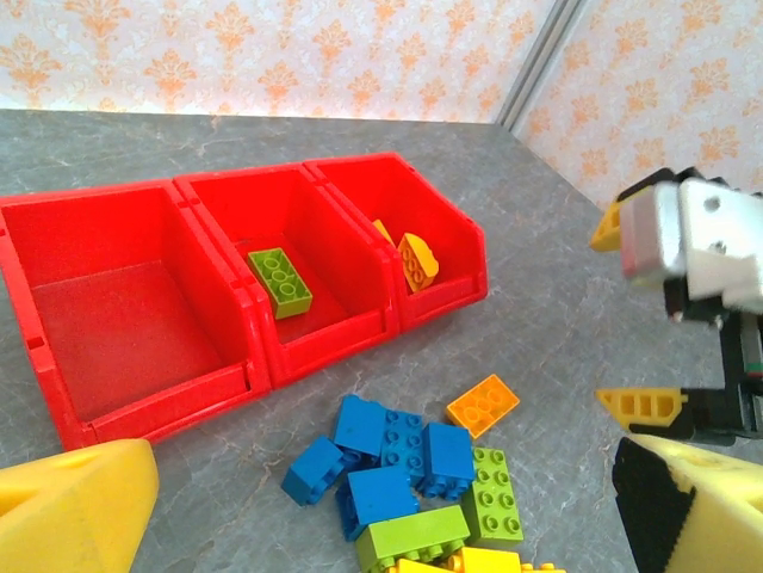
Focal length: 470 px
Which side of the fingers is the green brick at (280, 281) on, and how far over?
85 mm left

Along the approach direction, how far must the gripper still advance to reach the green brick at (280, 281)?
~287 mm

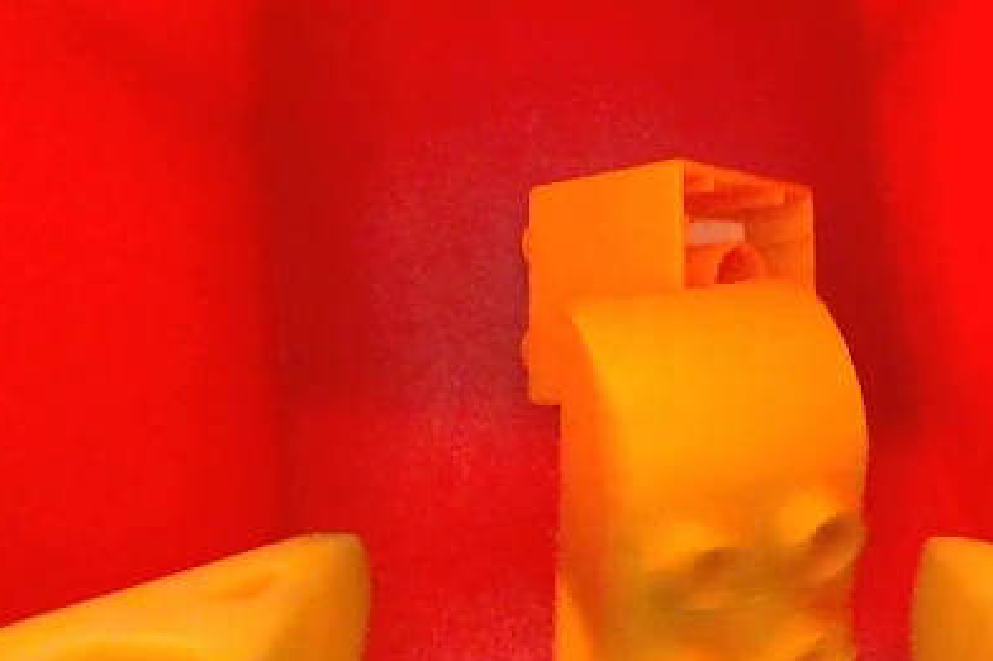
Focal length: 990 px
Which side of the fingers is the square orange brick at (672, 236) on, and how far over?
3 mm right

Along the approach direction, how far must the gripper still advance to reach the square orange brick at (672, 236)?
~38 mm

